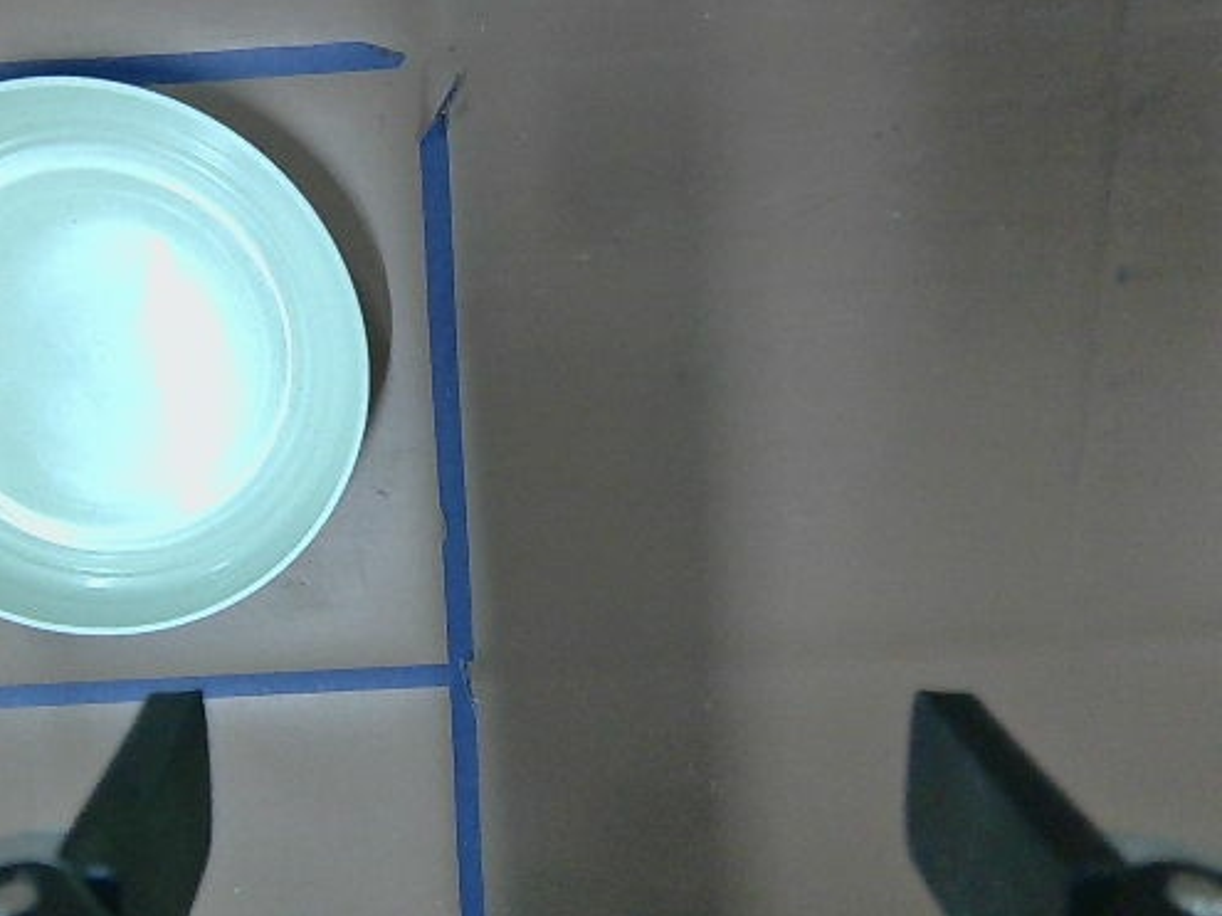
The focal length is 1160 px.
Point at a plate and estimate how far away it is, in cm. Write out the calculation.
Pixel: (82, 334)
Endpoints: (81, 80), (81, 630)
Size in pixels = 630 − 80 = 550 px
True size ≈ 19.8 cm
Distance = focal length × true size / size in pixels = 1160 × 19.8 / 550 = 41.8 cm
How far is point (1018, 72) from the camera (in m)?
0.394
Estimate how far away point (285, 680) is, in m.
0.460
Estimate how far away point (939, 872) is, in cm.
12.8
